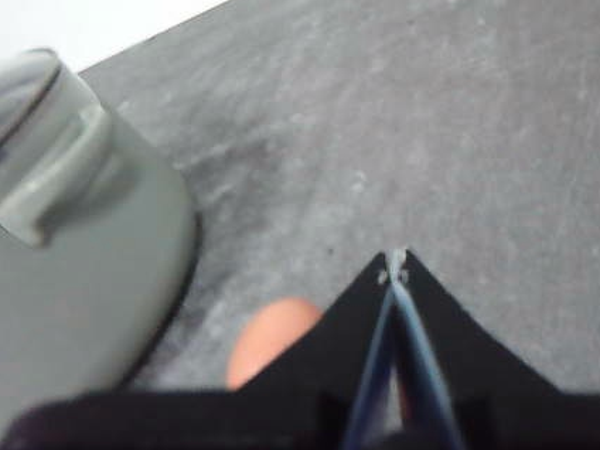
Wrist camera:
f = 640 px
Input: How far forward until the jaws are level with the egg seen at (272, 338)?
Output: Roughly 5.3 centimetres
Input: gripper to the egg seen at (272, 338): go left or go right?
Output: Left
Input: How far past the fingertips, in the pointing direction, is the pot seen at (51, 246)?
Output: Roughly 14.5 centimetres
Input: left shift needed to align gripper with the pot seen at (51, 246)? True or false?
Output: True
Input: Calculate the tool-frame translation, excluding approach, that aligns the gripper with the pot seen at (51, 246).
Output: Left by 15.8 centimetres, down by 7.9 centimetres
